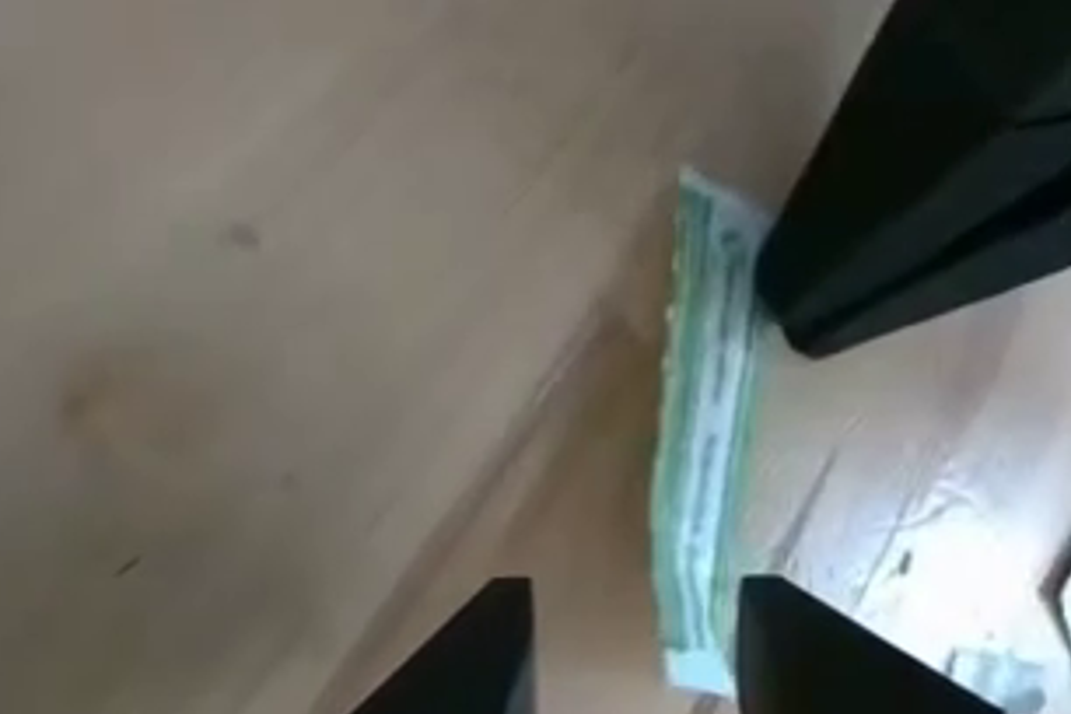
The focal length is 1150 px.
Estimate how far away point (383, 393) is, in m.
0.110
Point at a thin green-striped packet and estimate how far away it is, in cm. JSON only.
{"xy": [719, 222], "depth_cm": 13.8}
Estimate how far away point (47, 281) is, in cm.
9.1
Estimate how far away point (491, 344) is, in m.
0.118
